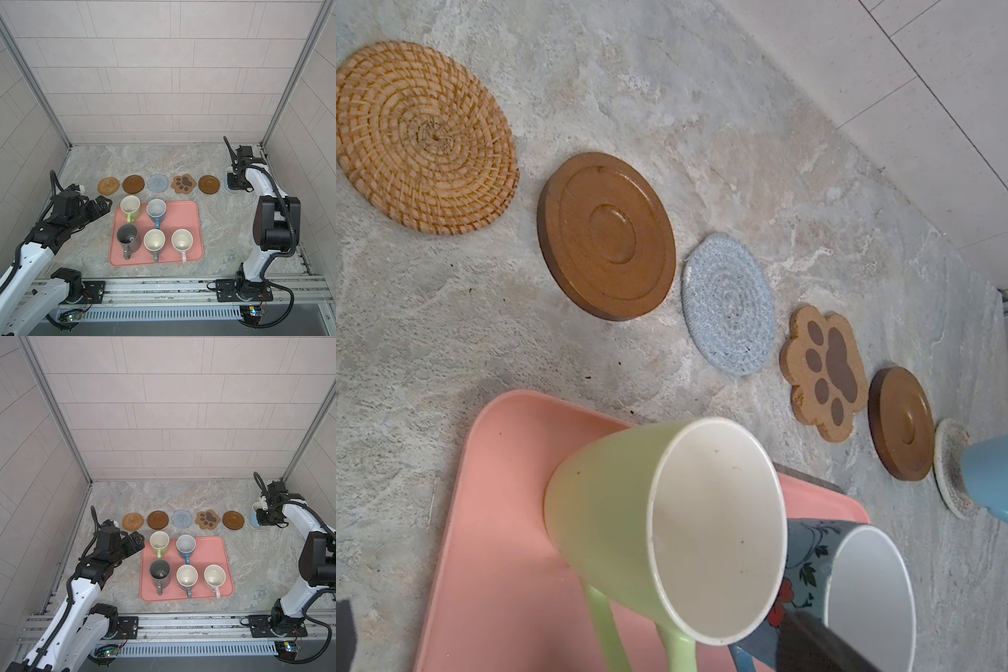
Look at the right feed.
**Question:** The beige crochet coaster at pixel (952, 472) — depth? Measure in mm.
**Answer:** Approximately 614 mm.

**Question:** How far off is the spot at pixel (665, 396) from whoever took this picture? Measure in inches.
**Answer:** Its depth is about 13.1 in.

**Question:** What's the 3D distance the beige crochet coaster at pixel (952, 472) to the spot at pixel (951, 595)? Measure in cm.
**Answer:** Around 12.7 cm, point to point.

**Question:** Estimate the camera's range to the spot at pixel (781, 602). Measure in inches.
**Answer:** I'd estimate 9.7 in.

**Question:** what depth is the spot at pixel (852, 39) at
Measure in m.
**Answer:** Depth: 0.560 m.

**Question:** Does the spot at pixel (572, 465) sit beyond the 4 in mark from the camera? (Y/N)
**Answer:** Y

